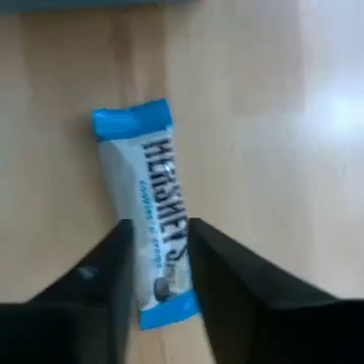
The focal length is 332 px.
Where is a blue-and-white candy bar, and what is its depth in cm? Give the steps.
Location: (149, 203)
Opposite edges: (129, 106), (169, 324)
Apparent size = √((169 - 129)² + (324 - 106)²) = 222 px
Actual size ≈ 9.1 cm
Distance from the camera = focal length × actual size / apparent size = 332 × 9.1 / 222 = 13.6 cm
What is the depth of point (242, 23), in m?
0.15
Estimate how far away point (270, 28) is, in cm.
15.6
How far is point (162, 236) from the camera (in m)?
0.13
